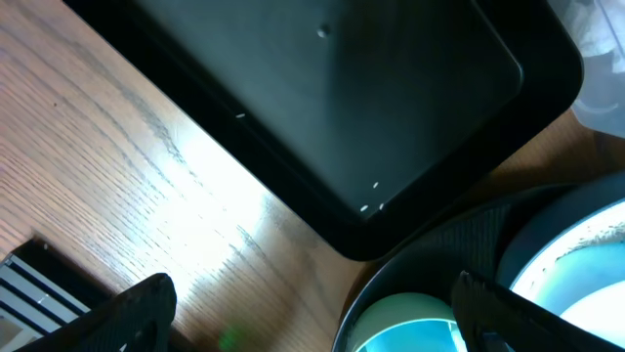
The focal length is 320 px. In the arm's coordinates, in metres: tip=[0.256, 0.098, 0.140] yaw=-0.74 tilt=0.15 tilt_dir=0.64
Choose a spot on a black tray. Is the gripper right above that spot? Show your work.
Black tray: pixel (369, 99)
Where the gripper would land: (308, 159)
Gap right in the image ≈ 0.044 m
Gap up in the image ≈ 0.045 m
Image right, in the arm's axes = (cos(yaw), sin(yaw)) = (cos(-0.74), sin(-0.74)) = (0.738, -0.674)
Image up, in the arm's axes = (-sin(yaw), cos(yaw)) = (0.674, 0.738)
Move = gap right · image right + gap up · image up = 0.044 · (0.738, -0.674) + 0.045 · (0.674, 0.738) = (0.063, 0.004) m
Goal = tip + move = (0.256, 0.098) + (0.063, 0.004) = (0.319, 0.102) m
Distance to move = √(0.063² + 0.004²) = 0.063 m
Lined up (within 0.02 m)? 0.063 ≥ 0.02, so no
